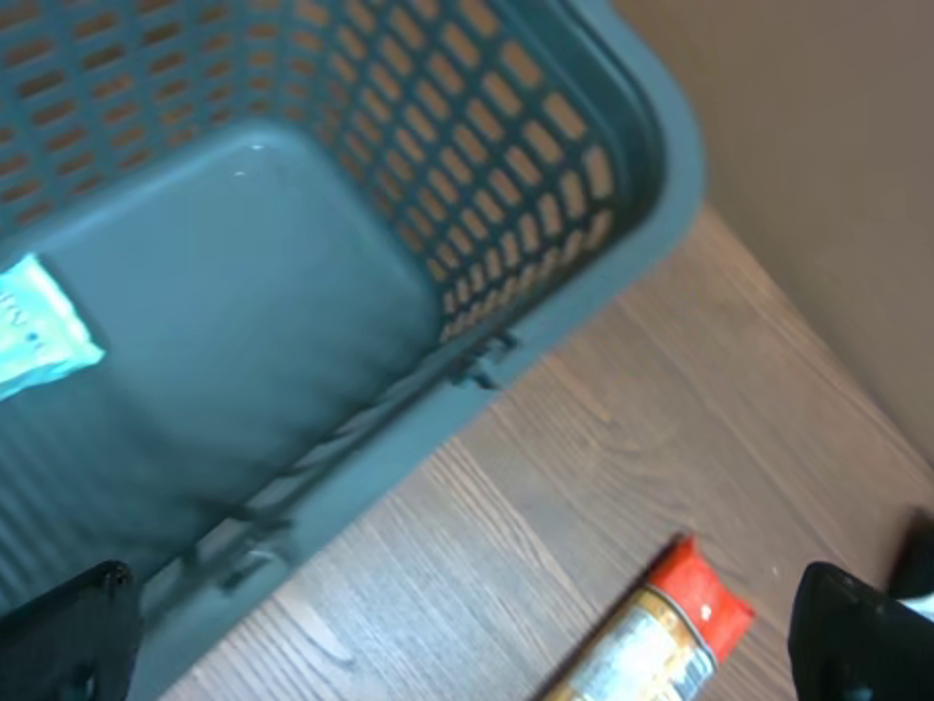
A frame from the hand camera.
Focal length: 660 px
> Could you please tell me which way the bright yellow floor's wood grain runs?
The floor is actually a greyish-brown wood tone rather than bright yellow, and its grain runs diagonally from upper left to lower right.
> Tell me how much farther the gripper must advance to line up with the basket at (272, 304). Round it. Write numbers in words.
thirty-seven centimetres
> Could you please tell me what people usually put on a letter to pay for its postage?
A postage stamp.
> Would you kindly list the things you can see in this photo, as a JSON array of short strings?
["plastic basket with slotted sides", "light turquoise packet", "packet with a red end", "wood-grain surface", "plain brownish wall or panel", "two dark gripper fingers", "dark object at the right edge"]
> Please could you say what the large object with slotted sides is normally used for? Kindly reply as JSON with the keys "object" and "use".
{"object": "basket", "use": "holding, storing or carrying items"}
